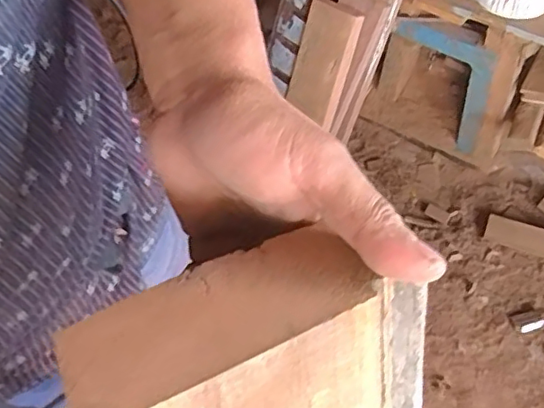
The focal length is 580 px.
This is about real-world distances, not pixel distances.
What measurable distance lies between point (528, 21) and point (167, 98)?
1.066m

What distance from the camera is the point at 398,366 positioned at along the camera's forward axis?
0.813 feet

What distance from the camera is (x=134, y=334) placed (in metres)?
0.209

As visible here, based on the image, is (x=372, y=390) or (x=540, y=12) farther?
(x=540, y=12)

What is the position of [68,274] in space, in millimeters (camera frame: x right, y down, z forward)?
(-136, 46, 427)

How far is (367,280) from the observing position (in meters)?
0.213

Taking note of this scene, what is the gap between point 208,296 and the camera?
21.7cm

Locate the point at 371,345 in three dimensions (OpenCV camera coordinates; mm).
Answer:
(38, 53, 222)

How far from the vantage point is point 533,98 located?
1.284 metres

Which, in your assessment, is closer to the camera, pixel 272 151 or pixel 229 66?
pixel 272 151

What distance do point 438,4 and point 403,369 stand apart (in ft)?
3.774

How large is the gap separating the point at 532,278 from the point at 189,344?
1.367m

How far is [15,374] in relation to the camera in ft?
1.686

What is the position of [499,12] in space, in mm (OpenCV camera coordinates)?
(475, -401, 1134)

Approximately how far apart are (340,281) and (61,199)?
223 mm

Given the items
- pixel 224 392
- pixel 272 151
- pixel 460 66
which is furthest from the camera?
pixel 460 66

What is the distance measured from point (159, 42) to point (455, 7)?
1.069m

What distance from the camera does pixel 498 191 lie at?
144.8 centimetres

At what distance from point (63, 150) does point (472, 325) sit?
1.167 m

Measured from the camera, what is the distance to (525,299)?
1.374 m

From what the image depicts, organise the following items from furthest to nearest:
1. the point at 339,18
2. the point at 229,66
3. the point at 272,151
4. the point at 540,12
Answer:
the point at 339,18 > the point at 540,12 > the point at 229,66 > the point at 272,151

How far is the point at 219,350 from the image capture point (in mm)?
198
